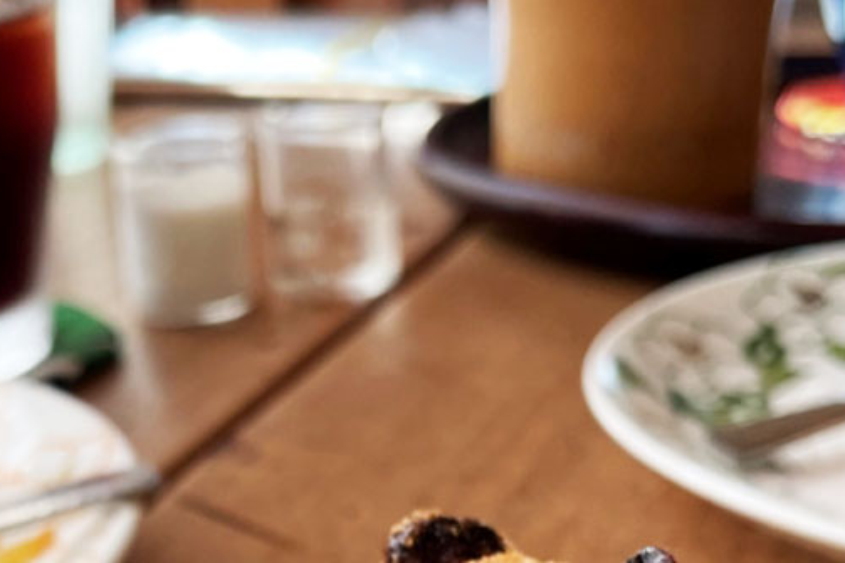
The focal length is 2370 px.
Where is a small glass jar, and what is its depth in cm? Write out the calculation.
Location: (185, 219)
Edges: (180, 116), (188, 323)
Size in the image = sqrt((188 - 180)**2 + (323 - 116)**2) = 207 px
True size ~ 4.5 cm
Depth = focal length * true size / size in the image = 2370 * 4.5 / 207 = 51.5 cm
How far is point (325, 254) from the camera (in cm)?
53.0
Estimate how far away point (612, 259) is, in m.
0.52
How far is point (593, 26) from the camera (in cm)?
51.6
